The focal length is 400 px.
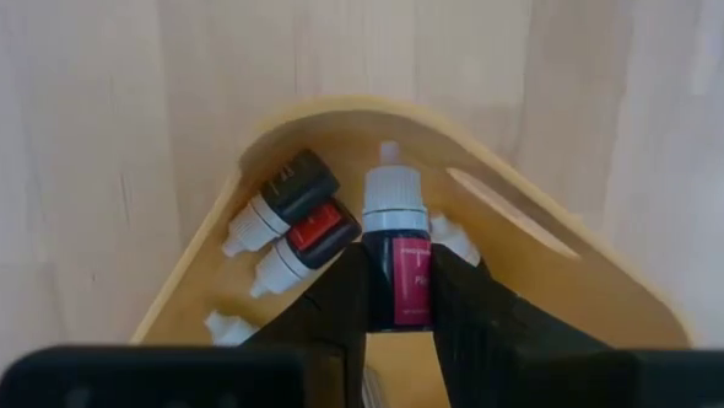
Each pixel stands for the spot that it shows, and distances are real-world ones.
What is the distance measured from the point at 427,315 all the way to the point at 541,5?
143 mm

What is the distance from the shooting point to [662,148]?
0.196 meters

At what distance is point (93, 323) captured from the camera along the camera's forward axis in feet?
0.507

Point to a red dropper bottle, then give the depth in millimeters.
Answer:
(400,253), 92 millimeters

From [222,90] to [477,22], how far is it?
0.105m

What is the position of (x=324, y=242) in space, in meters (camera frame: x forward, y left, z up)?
(0.120, 0.011, -0.012)

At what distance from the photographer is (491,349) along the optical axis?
67mm

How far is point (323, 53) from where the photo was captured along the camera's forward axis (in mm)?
151

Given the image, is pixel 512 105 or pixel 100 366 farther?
pixel 512 105

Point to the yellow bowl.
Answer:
(536,240)

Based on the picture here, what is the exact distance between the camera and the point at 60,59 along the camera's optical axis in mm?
132

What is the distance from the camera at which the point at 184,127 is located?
0.146 m

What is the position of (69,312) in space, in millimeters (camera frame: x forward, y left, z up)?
(151, 114, -43)

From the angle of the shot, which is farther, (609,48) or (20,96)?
(609,48)

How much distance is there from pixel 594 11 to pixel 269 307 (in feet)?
0.598

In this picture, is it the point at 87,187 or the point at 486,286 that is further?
the point at 87,187

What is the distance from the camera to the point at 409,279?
0.298 ft

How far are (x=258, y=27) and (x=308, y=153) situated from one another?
0.054 m

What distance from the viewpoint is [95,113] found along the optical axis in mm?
138
